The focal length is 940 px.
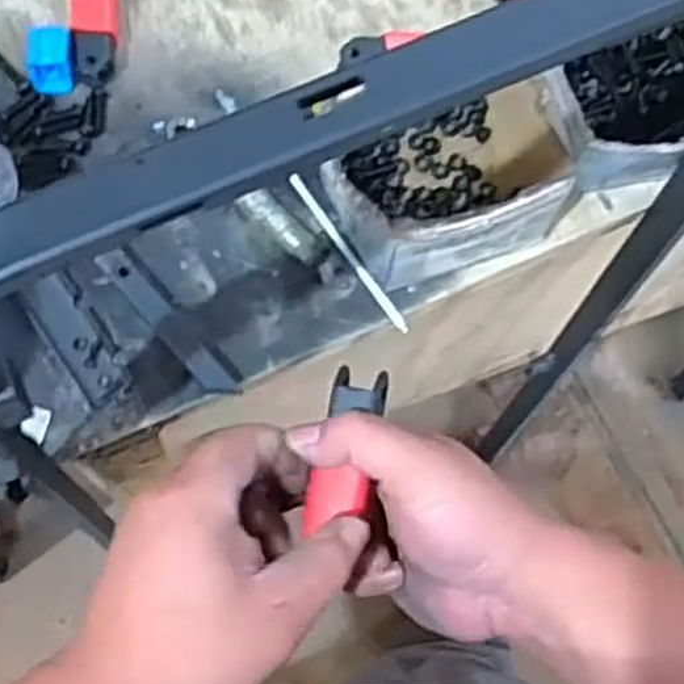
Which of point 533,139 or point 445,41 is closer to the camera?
point 445,41

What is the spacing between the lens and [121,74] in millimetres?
714

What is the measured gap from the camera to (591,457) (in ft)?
4.791

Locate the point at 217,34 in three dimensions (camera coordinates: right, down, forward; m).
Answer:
(-0.100, -0.245, 0.736)

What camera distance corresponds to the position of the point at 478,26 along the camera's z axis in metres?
0.381

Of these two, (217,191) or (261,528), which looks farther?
(261,528)

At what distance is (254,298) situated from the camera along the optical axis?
671 millimetres

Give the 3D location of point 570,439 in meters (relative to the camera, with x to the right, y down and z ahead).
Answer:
(0.338, 0.146, 1.459)

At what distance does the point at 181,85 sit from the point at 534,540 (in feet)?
1.522

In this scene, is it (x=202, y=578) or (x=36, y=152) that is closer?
(x=202, y=578)

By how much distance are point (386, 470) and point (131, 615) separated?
124mm

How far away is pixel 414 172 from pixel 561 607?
15.34 inches

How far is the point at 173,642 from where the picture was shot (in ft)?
1.169

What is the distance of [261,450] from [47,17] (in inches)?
18.50

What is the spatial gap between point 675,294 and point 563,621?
1.175m

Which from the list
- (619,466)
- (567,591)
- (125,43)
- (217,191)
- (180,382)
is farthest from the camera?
(619,466)

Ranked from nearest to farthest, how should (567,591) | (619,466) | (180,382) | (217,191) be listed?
(217,191)
(567,591)
(180,382)
(619,466)

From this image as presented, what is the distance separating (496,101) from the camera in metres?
0.729

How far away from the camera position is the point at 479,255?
689 millimetres

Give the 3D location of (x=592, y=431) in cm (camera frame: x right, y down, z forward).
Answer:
(37.4, 13.5, 147.2)

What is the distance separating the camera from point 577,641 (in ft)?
1.326

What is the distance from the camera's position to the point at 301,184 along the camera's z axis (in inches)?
27.35

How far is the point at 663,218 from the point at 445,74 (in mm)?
392
